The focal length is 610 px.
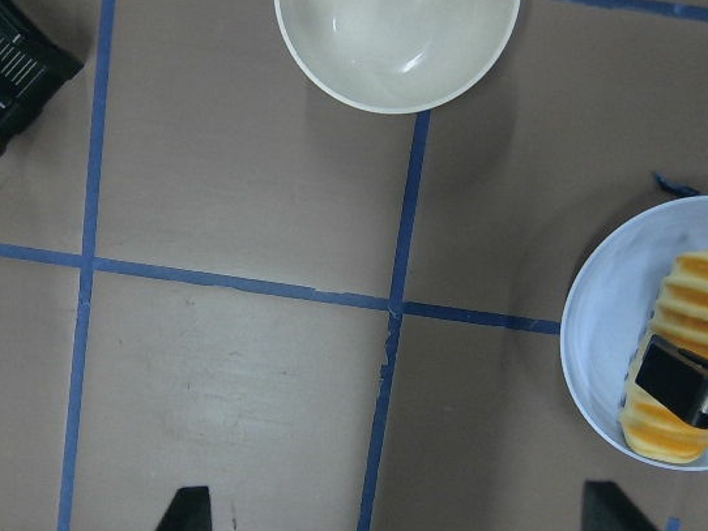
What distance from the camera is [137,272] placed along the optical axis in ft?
1.527

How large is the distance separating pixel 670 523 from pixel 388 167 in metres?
0.357

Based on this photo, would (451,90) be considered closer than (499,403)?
Yes

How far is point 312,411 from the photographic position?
0.473m

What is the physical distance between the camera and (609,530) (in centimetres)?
12.9

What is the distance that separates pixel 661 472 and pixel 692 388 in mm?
184

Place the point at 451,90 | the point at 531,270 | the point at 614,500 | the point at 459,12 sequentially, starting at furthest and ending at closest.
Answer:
the point at 531,270 → the point at 459,12 → the point at 451,90 → the point at 614,500

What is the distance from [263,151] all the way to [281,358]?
0.519 ft

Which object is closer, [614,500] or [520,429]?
[614,500]

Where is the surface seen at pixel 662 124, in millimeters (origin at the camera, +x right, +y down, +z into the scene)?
(224, -103, 445)

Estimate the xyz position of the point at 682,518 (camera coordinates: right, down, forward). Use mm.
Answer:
(258, 199, 474)

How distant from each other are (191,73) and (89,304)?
0.635 ft

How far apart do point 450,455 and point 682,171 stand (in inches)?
10.84

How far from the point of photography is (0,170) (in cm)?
46.0

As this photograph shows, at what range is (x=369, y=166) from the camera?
1.487 ft

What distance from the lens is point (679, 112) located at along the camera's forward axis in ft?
1.457

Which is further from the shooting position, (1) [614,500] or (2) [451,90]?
(2) [451,90]

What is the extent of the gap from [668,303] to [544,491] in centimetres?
17.3

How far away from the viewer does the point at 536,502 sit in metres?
0.476

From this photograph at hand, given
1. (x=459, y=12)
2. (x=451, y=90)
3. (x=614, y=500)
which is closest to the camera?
(x=614, y=500)

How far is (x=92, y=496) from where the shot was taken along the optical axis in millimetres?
484

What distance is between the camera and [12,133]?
0.448m

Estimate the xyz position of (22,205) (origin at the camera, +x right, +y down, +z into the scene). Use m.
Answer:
(-0.254, -0.046, 0.463)
